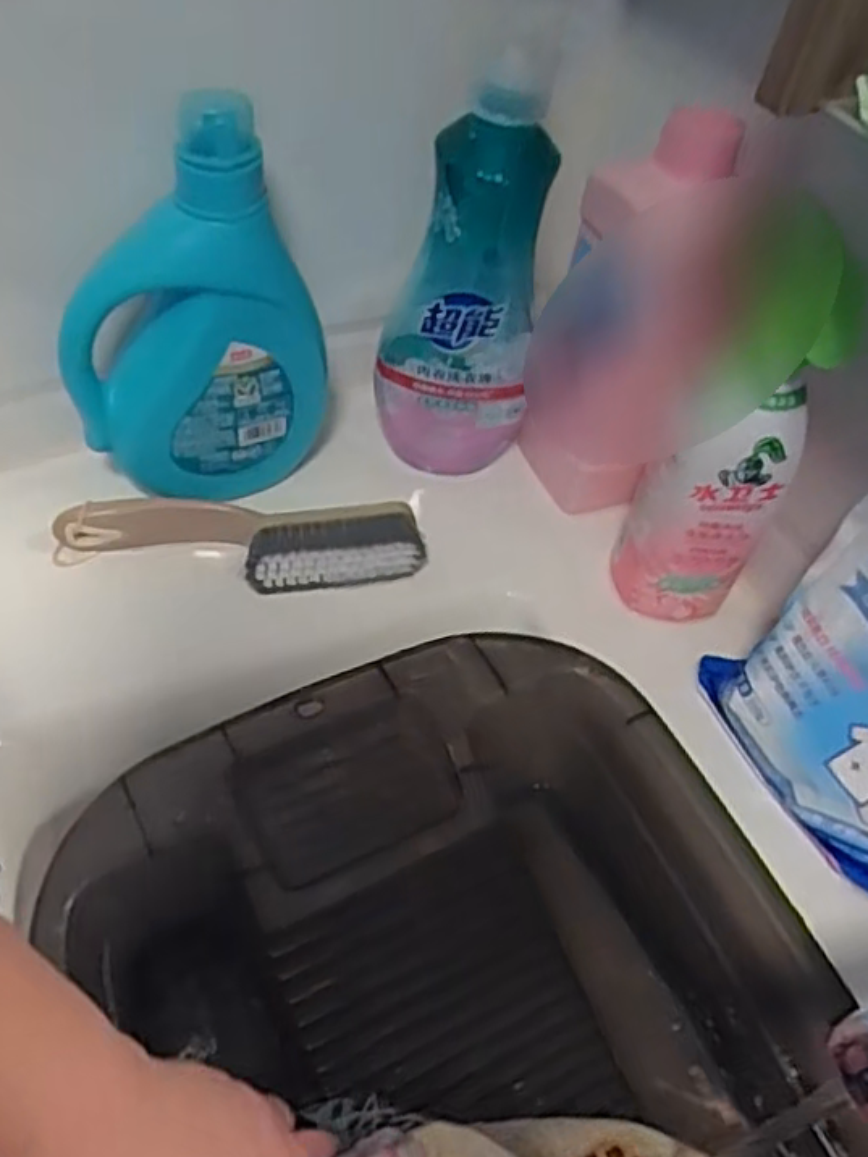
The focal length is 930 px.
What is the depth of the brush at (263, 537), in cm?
55.6
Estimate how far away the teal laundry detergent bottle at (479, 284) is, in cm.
56.5
